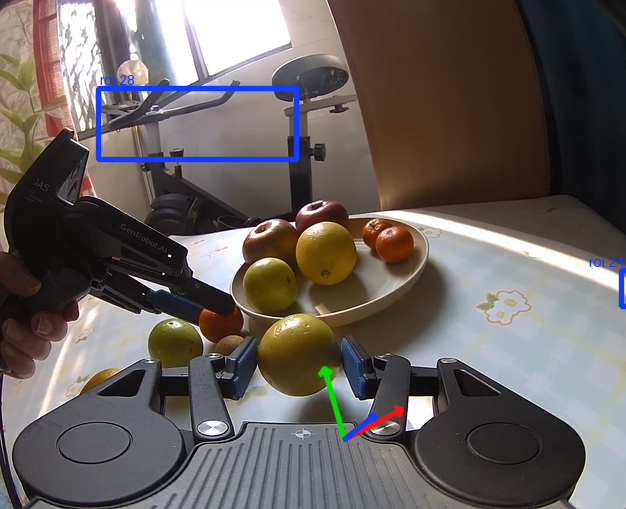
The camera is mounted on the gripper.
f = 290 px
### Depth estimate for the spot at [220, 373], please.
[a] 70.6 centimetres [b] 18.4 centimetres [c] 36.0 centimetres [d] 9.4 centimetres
d

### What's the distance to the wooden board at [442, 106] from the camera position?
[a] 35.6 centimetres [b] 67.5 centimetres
a

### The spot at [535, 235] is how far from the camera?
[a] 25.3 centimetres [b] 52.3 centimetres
a

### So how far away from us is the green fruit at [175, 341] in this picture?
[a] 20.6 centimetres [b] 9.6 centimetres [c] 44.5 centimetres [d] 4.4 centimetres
a

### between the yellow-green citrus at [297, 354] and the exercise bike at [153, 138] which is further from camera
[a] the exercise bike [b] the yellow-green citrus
a

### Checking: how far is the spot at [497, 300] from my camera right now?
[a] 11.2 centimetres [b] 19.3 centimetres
b

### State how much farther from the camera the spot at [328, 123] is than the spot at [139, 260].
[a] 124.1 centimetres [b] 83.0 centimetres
b

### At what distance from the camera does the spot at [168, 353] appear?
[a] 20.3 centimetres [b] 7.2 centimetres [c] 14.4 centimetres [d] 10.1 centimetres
a

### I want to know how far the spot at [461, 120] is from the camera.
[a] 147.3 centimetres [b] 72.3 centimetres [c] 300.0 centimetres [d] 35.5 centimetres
d

